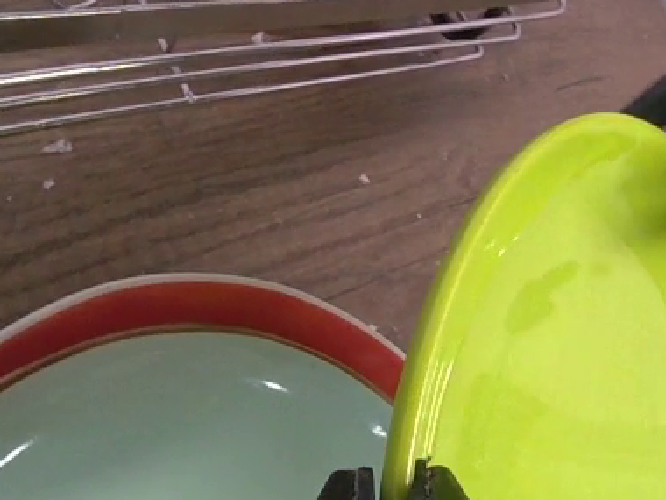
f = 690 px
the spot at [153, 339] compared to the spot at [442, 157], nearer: The spot at [153, 339]
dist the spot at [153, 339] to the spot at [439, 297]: 13.1 centimetres
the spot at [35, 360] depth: 19.2 centimetres
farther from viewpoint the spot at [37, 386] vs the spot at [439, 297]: The spot at [37, 386]
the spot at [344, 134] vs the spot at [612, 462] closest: The spot at [612, 462]
